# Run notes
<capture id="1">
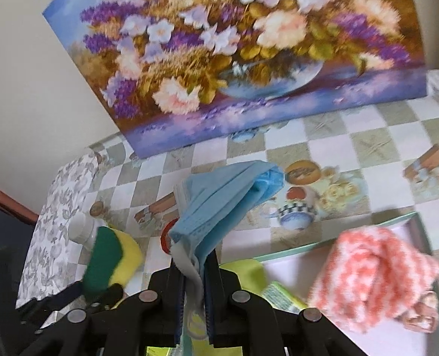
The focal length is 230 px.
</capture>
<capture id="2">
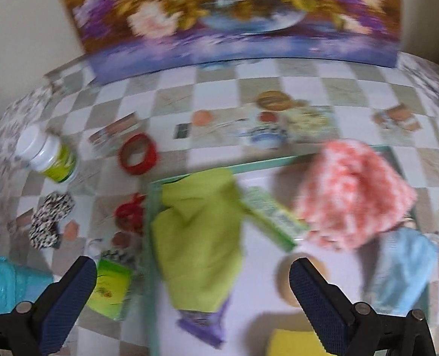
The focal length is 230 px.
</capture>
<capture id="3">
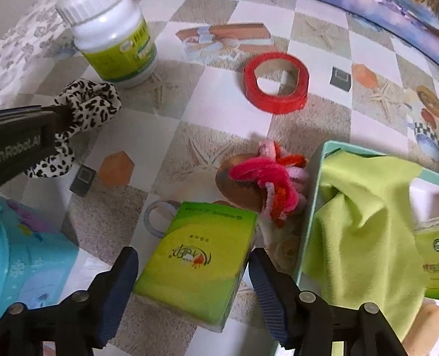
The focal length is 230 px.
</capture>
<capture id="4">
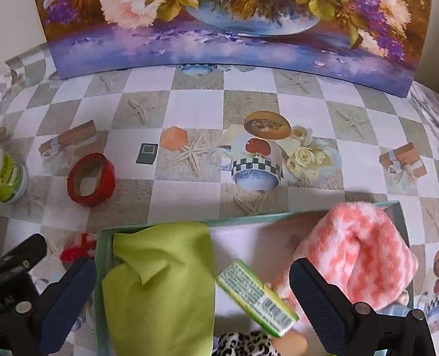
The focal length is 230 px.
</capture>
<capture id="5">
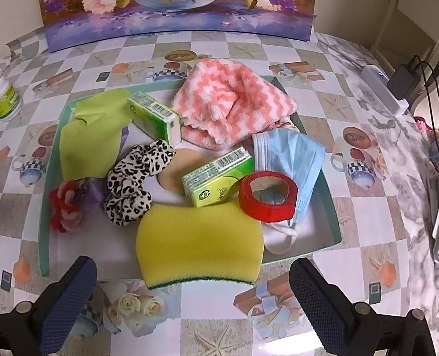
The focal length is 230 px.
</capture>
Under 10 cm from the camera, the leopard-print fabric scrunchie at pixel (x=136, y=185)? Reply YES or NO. NO.
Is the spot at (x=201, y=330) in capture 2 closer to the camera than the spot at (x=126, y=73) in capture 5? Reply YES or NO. YES.
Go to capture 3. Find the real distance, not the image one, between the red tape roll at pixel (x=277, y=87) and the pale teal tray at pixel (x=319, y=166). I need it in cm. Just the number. 8.7
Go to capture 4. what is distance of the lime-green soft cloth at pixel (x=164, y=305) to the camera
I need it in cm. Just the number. 14.9
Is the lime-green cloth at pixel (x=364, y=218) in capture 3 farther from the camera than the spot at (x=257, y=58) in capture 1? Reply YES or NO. NO.
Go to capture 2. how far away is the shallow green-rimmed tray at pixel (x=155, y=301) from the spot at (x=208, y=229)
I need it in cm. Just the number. 9.7
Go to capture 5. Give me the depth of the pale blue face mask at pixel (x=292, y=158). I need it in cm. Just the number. 22.2
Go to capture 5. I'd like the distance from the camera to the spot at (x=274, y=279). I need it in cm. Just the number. 20.2
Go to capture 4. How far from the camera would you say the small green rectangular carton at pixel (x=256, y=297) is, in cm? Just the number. 13.6
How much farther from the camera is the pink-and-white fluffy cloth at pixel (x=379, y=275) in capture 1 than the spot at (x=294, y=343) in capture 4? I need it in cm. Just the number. 2.9
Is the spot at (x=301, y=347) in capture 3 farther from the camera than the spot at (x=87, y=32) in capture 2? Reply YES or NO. NO.
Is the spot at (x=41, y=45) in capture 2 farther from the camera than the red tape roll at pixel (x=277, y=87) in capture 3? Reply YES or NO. YES.
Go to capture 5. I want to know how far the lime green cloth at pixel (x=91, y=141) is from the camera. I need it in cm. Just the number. 21.2
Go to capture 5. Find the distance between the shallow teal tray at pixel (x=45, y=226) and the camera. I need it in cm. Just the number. 18.4
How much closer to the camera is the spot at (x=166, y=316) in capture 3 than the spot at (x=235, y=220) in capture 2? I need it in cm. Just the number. 9.0
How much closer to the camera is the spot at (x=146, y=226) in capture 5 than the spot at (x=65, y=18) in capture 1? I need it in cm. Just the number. 9.5
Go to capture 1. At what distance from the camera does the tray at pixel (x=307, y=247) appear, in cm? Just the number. 22.7
